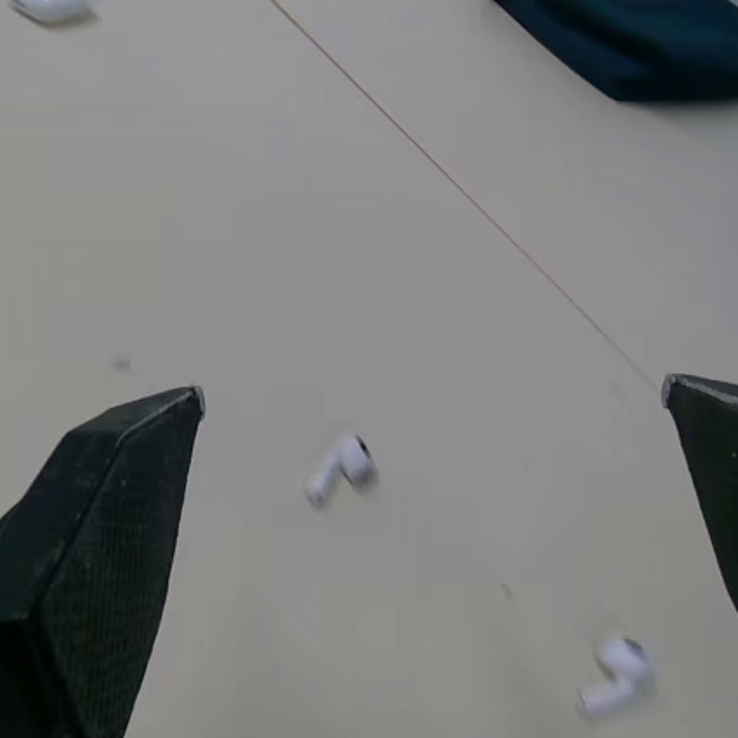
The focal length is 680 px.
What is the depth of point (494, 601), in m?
0.233
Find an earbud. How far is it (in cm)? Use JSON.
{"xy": [629, 671], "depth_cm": 22.0}
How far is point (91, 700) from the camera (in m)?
0.065
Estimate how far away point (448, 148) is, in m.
0.436
